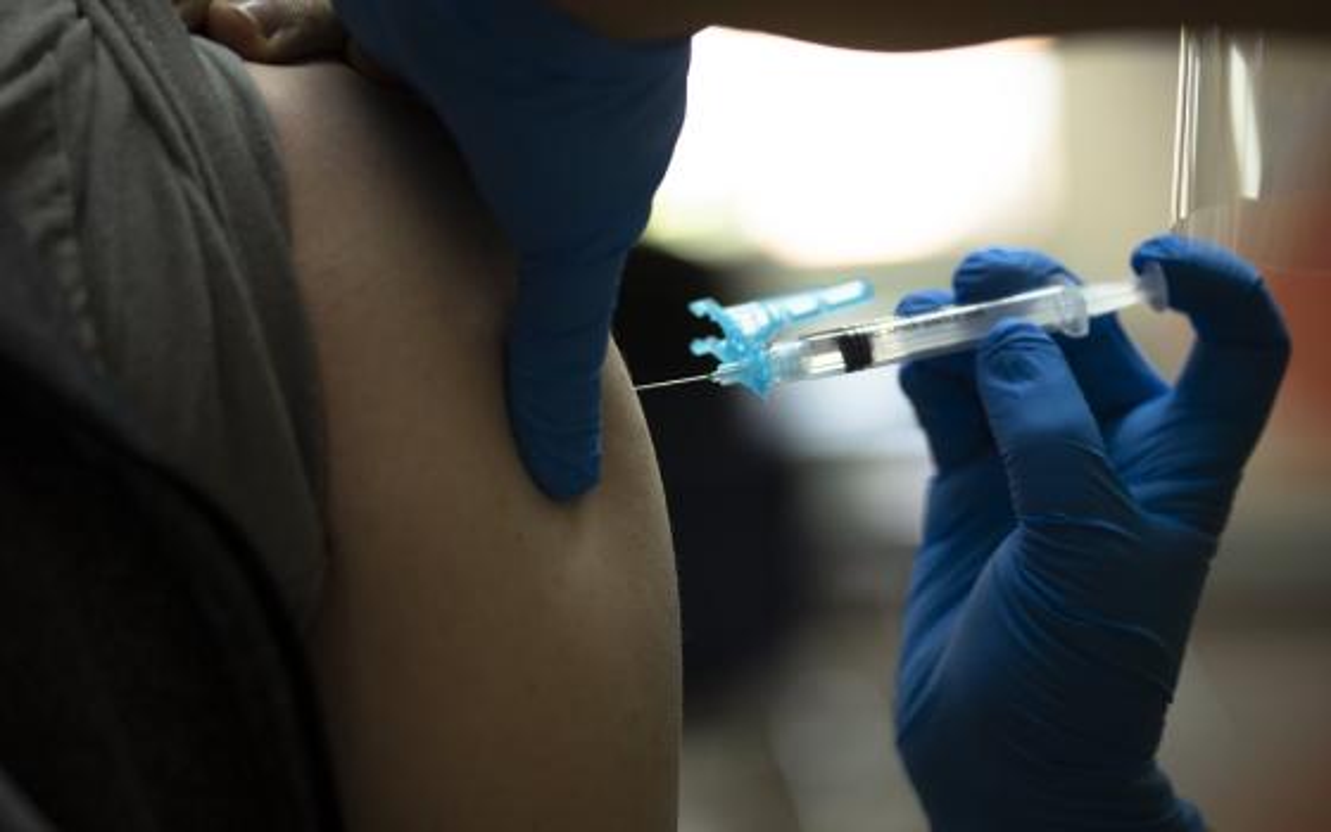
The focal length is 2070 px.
required jaw opening for the syringe barrel - 9 millimetres
the syringe len - 114 millimetres
the syringe barrel actual length - 70 millimetres
est. distance the syringe barrel at (923, 333) to the syringe at (890, 331) - 12 millimetres
